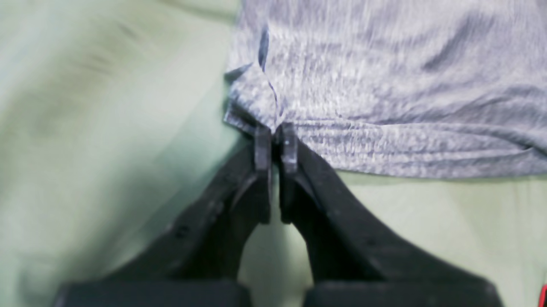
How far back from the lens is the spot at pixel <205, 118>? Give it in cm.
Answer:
Its depth is about 13.2 centimetres.
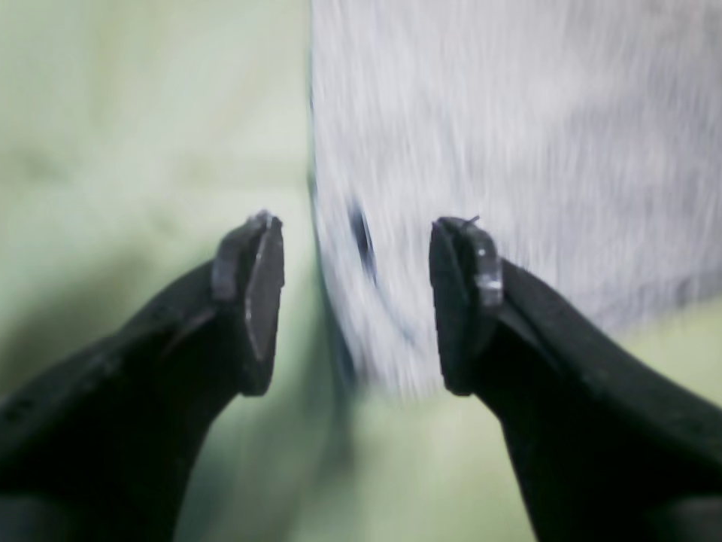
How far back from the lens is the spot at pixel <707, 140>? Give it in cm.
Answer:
Its depth is about 28.3 centimetres.
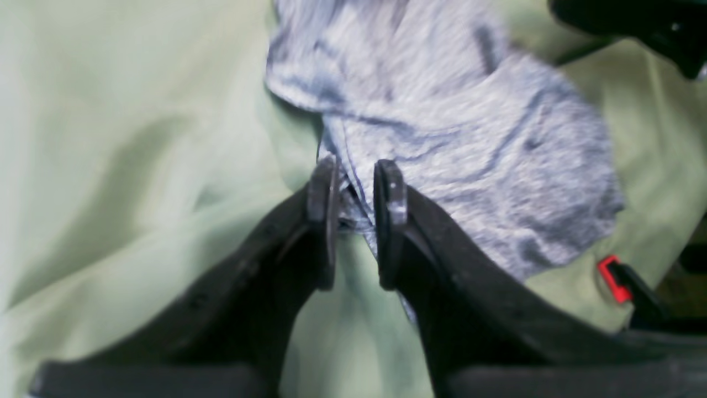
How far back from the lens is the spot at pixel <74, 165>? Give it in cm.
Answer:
Its depth is about 16.5 centimetres.
